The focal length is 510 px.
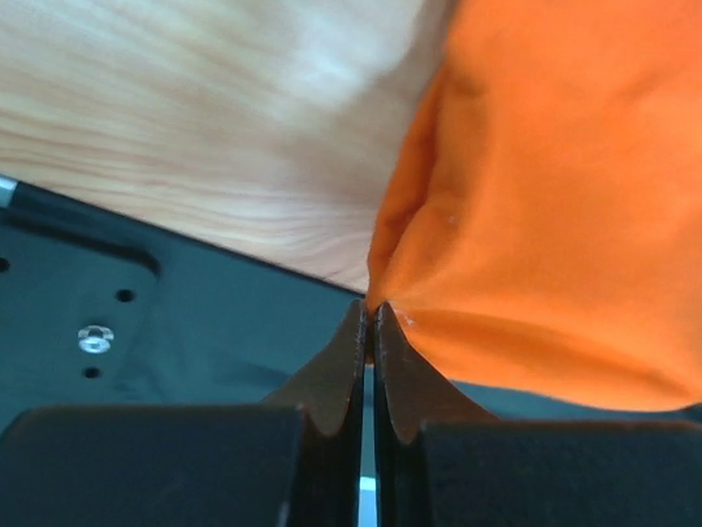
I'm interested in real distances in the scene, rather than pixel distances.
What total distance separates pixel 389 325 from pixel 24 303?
0.142 m

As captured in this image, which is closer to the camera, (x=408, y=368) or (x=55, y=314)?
(x=408, y=368)

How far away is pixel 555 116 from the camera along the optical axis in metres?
0.196

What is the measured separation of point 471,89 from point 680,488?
17.2 cm

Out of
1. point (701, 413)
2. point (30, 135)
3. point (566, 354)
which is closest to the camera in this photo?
point (30, 135)

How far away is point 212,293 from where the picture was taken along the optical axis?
0.698ft

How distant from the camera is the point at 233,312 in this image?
0.221 meters

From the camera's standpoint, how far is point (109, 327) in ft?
0.667

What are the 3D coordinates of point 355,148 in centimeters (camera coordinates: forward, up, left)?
(19.6, 4.4, -0.2)

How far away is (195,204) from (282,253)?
0.041 meters

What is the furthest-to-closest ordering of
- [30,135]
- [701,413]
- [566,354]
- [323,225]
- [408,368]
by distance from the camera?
[701,413] > [323,225] > [566,354] > [30,135] > [408,368]

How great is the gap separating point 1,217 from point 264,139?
0.091 m

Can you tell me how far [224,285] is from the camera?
0.697ft

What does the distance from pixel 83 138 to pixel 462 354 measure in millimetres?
145

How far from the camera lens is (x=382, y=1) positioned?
168 mm

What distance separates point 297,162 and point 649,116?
5.90 inches

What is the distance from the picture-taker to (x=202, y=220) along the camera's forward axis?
196 mm

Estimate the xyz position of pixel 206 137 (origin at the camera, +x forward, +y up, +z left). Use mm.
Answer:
(178, 44, 51)

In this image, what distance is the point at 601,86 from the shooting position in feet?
0.644

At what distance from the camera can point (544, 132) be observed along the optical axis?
7.72 inches

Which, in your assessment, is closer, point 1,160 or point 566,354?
point 1,160

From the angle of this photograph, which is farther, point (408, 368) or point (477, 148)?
point (477, 148)

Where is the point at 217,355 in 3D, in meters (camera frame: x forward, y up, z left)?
(0.230, -0.041, 0.059)
